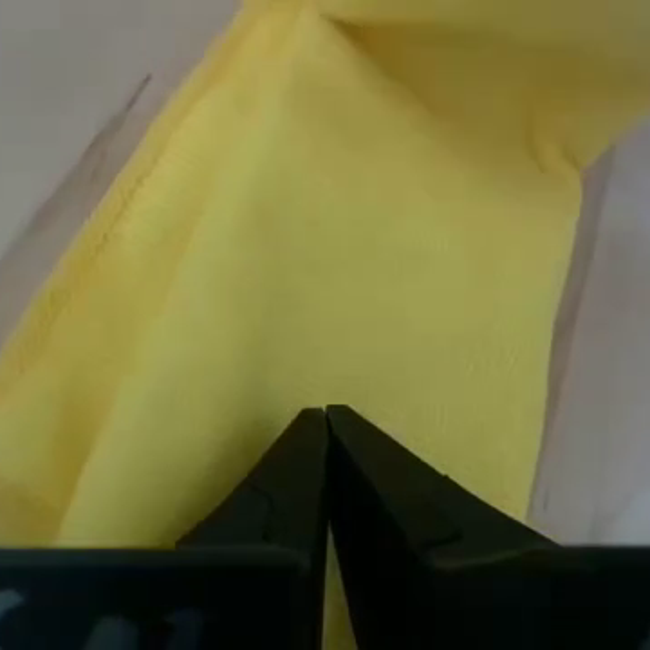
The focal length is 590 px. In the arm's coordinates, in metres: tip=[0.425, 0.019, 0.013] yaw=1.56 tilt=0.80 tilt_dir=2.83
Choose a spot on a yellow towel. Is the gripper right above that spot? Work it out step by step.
Yellow towel: pixel (338, 325)
Where the gripper would land: (292, 450)
Gap right in the image ≈ 0.008 m
Gap up in the image ≈ 0.025 m
Image right, in the arm's axes = (cos(yaw), sin(yaw)) = (cos(1.56), sin(1.56)) = (0.011, 1.000)
Image up, in the arm's axes = (-sin(yaw), cos(yaw)) = (-1.000, 0.011)
Move = gap right × image right + gap up × image up = 0.008 × (0.011, 1.000) + 0.025 × (-1.000, 0.011) = (-0.025, 0.008) m
Target = tip + move = (0.425, 0.019) + (-0.025, 0.008) = (0.400, 0.027) m
Distance to move = √((-0.025)² + 0.008²) = 0.026 m
Lined up (within 0.02 m)? 0.026 ≥ 0.02, so no
